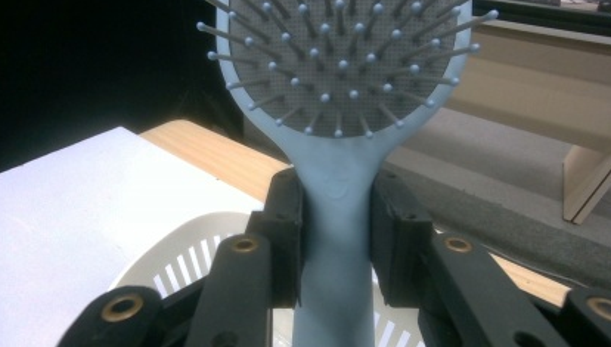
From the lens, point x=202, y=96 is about 1356 mm away.
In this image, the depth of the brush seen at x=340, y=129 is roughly 84 mm.
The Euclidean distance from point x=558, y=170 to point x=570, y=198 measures 383 mm.
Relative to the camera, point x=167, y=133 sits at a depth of 490 mm.
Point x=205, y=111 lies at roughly 1404 mm from the camera.
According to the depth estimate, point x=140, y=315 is 56 mm from the camera.
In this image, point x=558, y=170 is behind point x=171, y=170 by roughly 1303 mm.
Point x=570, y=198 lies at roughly 1386 mm from the camera.
